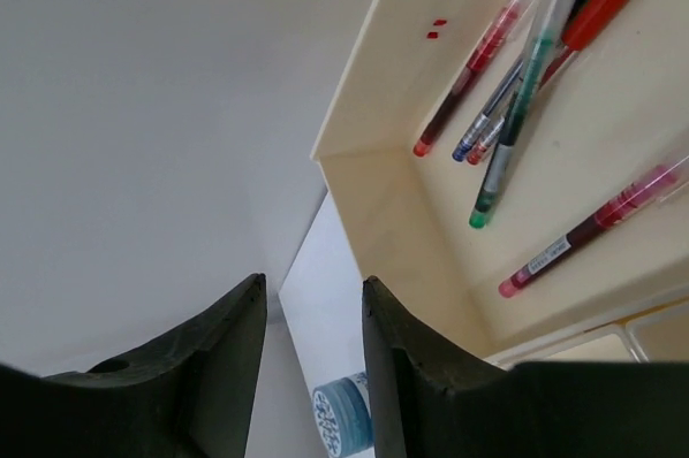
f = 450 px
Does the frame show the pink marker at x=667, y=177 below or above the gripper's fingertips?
Above.
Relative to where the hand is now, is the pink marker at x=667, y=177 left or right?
Right.
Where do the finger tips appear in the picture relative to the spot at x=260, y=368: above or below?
Above.
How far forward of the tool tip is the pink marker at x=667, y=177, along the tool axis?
4.3 cm.
